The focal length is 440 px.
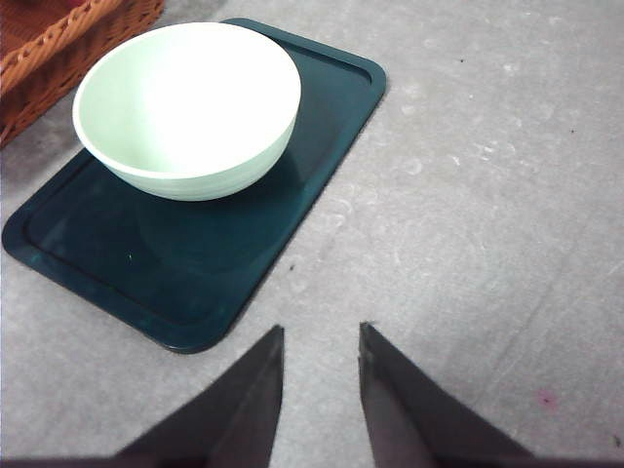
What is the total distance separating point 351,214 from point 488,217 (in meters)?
0.091

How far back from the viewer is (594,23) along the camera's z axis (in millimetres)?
403

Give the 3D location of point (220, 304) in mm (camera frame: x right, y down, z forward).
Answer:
(-58, 42, 256)

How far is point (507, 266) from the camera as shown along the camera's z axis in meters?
0.276

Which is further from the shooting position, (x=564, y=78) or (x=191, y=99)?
(x=564, y=78)

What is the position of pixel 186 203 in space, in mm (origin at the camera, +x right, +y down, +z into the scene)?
(-90, -20, 296)

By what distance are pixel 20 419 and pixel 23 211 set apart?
0.430 ft

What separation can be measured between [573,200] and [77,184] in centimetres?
33.8

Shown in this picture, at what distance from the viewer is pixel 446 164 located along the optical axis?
0.318 m

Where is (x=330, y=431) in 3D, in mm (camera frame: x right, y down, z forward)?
(5, 102, 228)

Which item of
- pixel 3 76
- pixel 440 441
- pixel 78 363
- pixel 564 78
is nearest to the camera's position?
pixel 440 441

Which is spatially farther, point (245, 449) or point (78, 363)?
point (78, 363)

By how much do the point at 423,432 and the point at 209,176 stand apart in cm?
18.8

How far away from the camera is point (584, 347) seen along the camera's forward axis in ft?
0.822

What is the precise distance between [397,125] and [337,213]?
9.3 centimetres

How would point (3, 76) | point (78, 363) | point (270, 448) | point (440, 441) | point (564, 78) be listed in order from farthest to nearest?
point (564, 78)
point (3, 76)
point (78, 363)
point (270, 448)
point (440, 441)

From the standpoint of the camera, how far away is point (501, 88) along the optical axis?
358 mm

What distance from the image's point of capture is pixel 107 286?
0.262m

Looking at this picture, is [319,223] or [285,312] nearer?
[285,312]

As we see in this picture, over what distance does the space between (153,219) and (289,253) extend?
92 mm

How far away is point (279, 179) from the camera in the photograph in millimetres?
306

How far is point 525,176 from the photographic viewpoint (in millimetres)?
312

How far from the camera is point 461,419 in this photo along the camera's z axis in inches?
3.00
